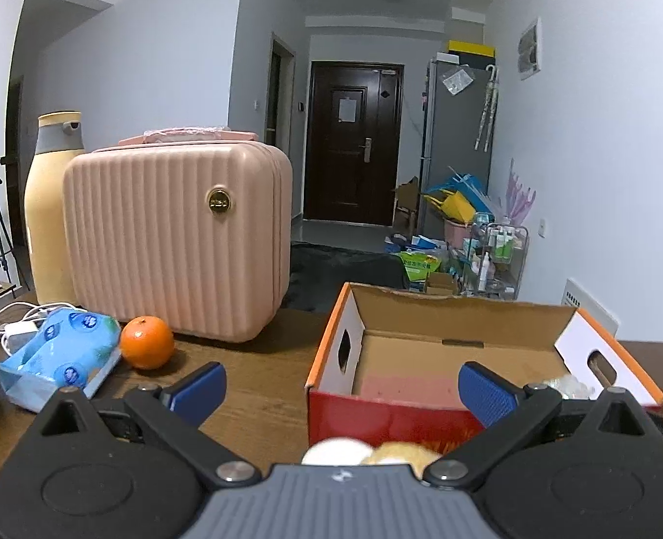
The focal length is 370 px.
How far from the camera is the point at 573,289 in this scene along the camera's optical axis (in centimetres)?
121.5

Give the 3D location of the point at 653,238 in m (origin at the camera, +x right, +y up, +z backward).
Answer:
(0.919, 0.093, -0.736)

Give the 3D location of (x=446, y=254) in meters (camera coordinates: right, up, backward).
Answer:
(0.849, 0.116, -2.620)

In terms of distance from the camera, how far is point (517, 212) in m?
1.965

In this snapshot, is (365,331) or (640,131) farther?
(640,131)

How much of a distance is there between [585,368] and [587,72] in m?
1.379

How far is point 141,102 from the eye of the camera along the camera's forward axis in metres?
2.462

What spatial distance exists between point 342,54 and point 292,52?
2.795 ft

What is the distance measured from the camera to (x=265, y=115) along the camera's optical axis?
3.184m

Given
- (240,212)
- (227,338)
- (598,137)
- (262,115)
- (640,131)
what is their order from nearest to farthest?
(240,212) → (227,338) → (640,131) → (598,137) → (262,115)

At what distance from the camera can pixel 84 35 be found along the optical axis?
7.635ft

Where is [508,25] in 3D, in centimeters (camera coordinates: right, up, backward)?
(128.8, 181.4, -201.8)

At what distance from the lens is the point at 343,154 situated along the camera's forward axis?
453.7 cm

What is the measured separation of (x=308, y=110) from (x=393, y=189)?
4.981ft

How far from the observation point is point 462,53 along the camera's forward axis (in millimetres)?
2509

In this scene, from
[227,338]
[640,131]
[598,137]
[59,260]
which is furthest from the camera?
[598,137]

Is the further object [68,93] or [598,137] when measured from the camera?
[68,93]

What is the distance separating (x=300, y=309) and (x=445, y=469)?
1.192 meters

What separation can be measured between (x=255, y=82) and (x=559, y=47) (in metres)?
2.371

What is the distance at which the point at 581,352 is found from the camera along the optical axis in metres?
0.377

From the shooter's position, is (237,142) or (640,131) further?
(640,131)

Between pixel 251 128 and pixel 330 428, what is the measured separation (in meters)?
3.058

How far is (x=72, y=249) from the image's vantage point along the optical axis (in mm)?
409
